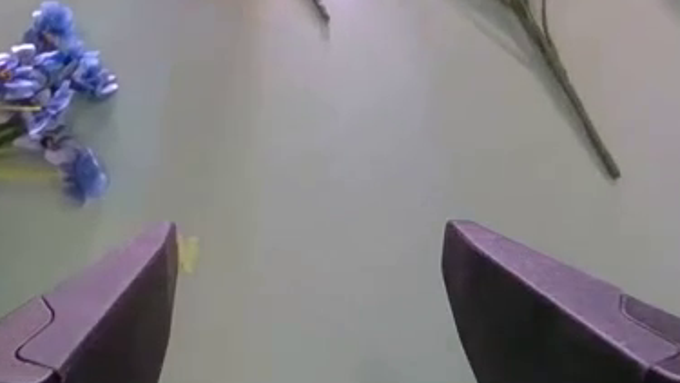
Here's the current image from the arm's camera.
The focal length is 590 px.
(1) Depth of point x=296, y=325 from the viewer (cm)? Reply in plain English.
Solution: Estimated at 29.1 cm.
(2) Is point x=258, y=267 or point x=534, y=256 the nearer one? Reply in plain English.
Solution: Point x=534, y=256, I think.
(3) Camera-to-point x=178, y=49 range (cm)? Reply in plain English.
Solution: 37.9 cm.
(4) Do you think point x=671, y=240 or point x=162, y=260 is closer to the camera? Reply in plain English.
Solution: point x=162, y=260
